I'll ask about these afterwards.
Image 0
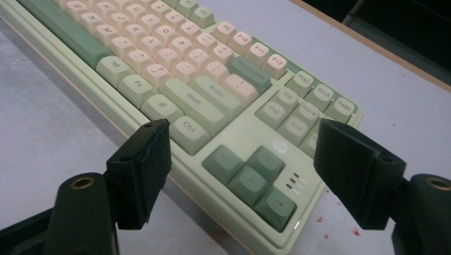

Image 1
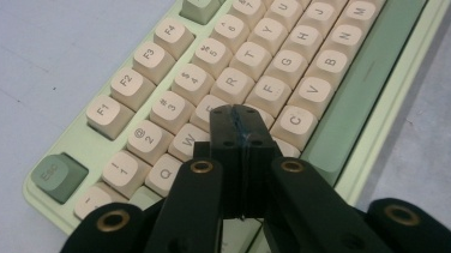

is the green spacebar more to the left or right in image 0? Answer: left
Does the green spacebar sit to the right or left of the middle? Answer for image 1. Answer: right
